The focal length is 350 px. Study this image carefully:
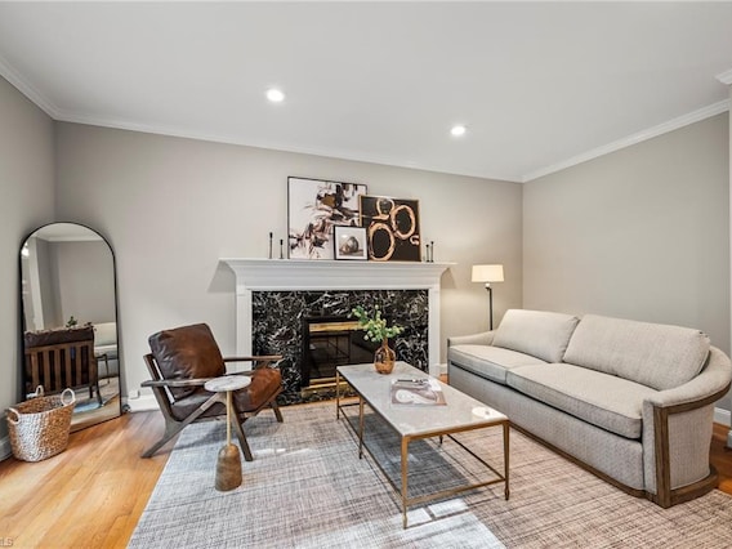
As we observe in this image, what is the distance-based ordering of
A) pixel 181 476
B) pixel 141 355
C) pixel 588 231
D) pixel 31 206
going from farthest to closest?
pixel 588 231 → pixel 141 355 → pixel 31 206 → pixel 181 476

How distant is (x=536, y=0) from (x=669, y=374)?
246 centimetres

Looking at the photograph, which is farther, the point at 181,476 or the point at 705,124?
the point at 705,124

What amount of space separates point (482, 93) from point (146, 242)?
10.8 feet

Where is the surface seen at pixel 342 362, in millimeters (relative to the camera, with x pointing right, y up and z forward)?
(-269, -1008, 3993)

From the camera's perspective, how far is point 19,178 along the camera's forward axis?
2682mm

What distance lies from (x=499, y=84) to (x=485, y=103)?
0.30 m

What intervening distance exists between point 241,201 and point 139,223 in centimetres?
95

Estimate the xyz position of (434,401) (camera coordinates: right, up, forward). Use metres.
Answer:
(0.44, -0.81, 2.23)

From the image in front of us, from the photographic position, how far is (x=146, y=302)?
3.35m

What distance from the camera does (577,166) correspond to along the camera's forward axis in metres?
4.17

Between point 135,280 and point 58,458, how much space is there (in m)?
1.50

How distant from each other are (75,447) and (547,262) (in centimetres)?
517

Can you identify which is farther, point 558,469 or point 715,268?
point 715,268

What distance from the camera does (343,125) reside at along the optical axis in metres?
3.36

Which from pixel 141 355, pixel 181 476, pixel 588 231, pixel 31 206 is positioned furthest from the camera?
pixel 588 231

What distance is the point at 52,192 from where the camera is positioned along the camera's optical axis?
10.3ft

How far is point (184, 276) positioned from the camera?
3.48 meters

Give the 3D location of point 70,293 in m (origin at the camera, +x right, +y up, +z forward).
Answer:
(-2.51, -0.16, 3.00)

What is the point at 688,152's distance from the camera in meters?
3.12

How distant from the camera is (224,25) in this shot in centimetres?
204

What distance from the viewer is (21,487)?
7.04 feet

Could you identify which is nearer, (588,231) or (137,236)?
(137,236)
